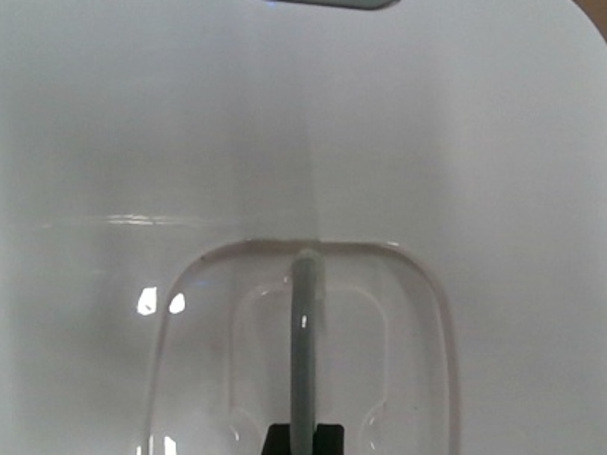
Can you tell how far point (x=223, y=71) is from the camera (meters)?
Estimated at 0.189 meters.
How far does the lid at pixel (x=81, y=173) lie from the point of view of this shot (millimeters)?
The camera is 184 millimeters from the lid at pixel (x=81, y=173).
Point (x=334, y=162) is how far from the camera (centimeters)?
Roughly 19.7 centimeters.
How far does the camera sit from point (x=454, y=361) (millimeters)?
About 205 millimeters from the camera.
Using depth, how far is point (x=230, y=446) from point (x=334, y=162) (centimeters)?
My estimate is 10.0 centimeters.
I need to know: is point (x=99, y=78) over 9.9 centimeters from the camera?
yes
